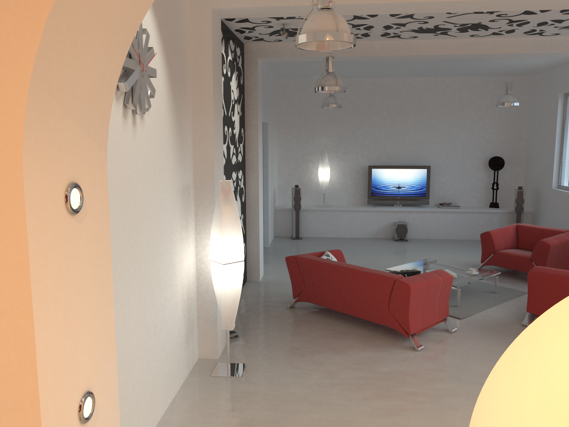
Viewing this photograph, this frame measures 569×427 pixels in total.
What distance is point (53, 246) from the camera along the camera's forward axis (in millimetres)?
1480

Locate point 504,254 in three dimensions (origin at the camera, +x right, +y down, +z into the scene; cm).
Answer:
(343, 63, 792)

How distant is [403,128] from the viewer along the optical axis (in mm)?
11397

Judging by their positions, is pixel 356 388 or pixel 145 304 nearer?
pixel 145 304

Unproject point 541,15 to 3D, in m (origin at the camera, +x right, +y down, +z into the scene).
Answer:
(2.85, -2.20, 5.65)

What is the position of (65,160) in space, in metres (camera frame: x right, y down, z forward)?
(-0.66, -0.16, 1.54)

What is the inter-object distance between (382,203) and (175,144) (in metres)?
7.87

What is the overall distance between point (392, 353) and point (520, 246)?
434 centimetres

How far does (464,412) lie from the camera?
13.2 ft

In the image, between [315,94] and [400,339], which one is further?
[315,94]

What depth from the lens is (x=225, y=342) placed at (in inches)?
209

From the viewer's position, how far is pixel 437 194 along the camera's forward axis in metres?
11.5

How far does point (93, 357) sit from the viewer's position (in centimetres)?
174

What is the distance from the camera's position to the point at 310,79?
11.4m

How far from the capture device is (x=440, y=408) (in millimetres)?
4082

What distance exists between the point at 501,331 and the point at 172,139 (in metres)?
4.18

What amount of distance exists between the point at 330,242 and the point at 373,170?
199cm

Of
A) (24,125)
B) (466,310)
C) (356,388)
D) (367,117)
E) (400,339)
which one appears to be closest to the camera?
(24,125)

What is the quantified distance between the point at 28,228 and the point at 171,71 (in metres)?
2.97

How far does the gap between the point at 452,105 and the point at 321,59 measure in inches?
195

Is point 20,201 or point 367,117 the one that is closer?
point 20,201

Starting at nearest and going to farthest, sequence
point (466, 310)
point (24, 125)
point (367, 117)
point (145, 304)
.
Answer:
point (24, 125), point (145, 304), point (466, 310), point (367, 117)

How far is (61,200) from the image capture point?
60.0 inches
